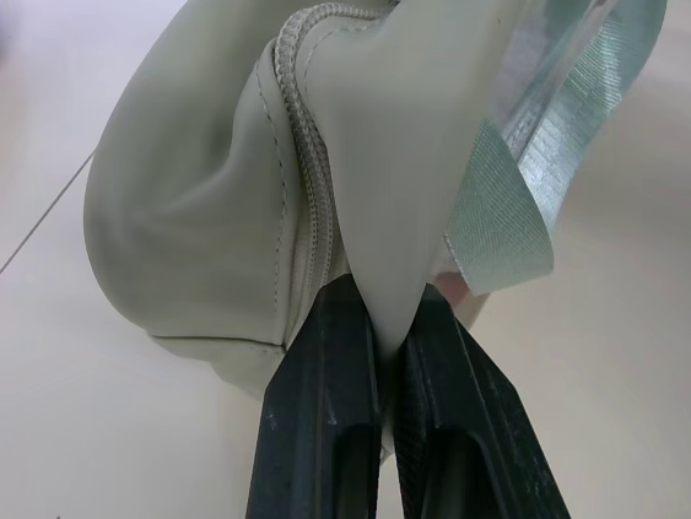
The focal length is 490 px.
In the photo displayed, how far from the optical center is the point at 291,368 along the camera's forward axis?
6.5cm

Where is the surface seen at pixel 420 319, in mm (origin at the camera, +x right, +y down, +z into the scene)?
(11, 9, 71)

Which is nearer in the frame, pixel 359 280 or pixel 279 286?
pixel 359 280

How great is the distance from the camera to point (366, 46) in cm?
7.8

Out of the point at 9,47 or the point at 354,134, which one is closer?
the point at 354,134

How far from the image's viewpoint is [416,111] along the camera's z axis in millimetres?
69

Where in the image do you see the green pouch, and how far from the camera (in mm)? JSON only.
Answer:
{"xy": [211, 194], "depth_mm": 101}

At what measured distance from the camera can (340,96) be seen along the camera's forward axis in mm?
75

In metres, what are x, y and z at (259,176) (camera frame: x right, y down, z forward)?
(-0.016, -0.015, 0.087)

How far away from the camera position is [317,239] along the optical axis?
0.312 ft

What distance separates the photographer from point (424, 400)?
2.48 inches

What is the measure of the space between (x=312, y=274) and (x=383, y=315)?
31mm

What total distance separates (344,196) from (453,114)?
0.066 feet

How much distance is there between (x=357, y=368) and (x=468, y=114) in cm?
3.9

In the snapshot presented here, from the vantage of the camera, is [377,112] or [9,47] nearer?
[377,112]

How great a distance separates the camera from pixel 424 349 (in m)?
0.067

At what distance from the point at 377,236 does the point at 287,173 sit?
25mm

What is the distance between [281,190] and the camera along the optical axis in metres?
0.089
